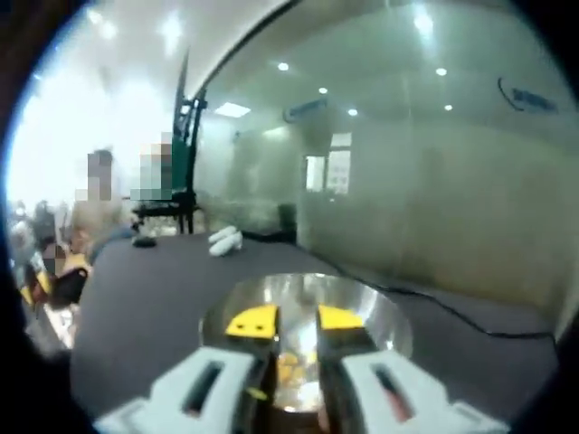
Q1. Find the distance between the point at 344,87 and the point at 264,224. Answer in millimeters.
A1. About 690mm apart.

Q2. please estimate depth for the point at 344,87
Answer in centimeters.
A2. 52cm or so.

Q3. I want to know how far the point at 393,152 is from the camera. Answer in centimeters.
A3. 45cm, roughly.

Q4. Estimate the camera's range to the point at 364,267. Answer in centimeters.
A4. Looks like 54cm.

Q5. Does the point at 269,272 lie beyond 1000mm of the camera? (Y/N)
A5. N

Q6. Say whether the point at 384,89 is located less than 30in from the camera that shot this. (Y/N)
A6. Y

